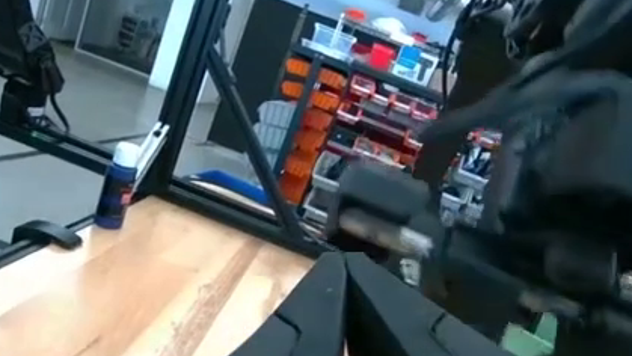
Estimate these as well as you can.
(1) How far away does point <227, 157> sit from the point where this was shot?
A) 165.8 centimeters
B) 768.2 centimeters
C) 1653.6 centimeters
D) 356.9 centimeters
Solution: D)
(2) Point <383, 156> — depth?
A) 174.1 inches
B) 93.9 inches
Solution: B)
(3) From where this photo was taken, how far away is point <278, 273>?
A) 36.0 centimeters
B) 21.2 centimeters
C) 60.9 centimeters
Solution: C)
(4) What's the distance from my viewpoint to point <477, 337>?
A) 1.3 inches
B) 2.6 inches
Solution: B)
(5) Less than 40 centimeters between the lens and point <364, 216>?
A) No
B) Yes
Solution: B)
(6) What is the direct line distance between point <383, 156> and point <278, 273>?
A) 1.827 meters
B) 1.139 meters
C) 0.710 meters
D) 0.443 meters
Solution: A)
